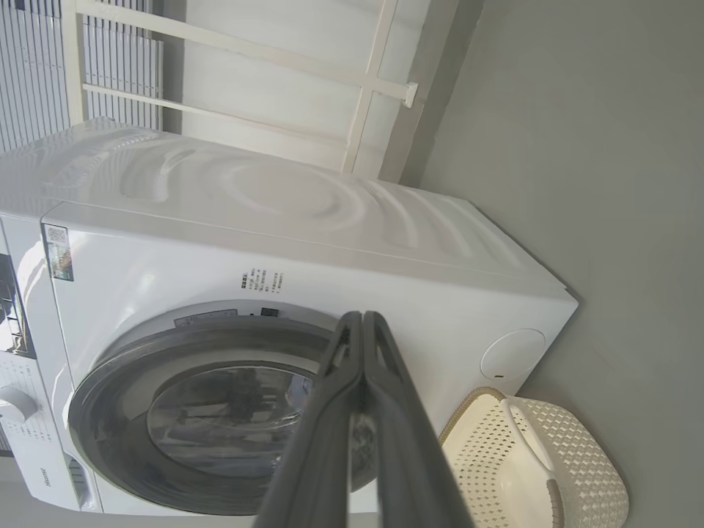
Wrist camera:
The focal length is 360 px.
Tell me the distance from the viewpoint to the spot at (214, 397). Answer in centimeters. About 53.8 cm
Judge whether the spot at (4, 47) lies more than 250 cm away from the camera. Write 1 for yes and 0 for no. 0
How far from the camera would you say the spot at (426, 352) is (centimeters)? About 54.0 cm
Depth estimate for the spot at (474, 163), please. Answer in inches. About 37.9 in
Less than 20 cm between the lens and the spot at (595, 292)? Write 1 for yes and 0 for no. 0
